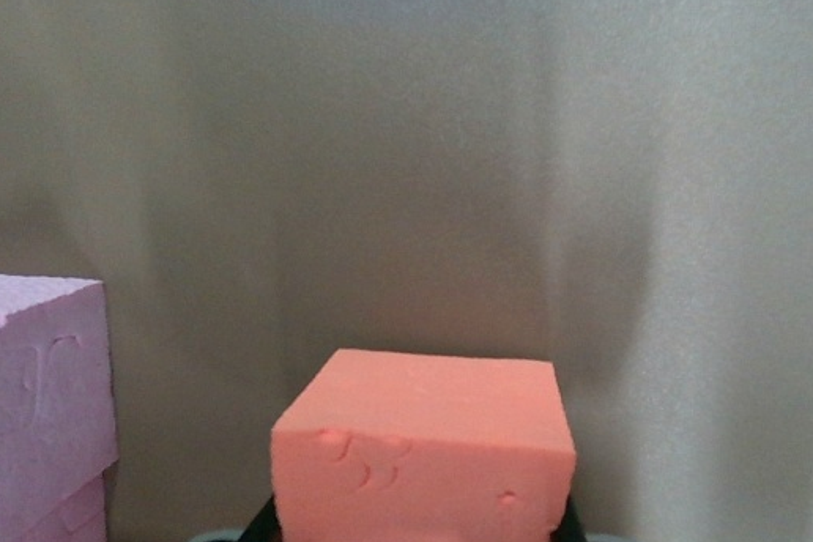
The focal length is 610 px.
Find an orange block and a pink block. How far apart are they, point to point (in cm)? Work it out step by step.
Orange block: at (423, 468), depth ≈ 12.2 cm
Pink block: at (35, 402), depth ≈ 16.7 cm
Difference across the image ≈ 11.0 cm
Depth difference = 16.7 - 12.2 = 4.5 cm
Distance = √(difference across the image² + depth difference²) = √(11.0² + 4.5²) = 11.9 cm
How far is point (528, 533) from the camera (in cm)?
12.4
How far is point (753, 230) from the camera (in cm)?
16.4
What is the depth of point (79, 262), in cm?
19.0
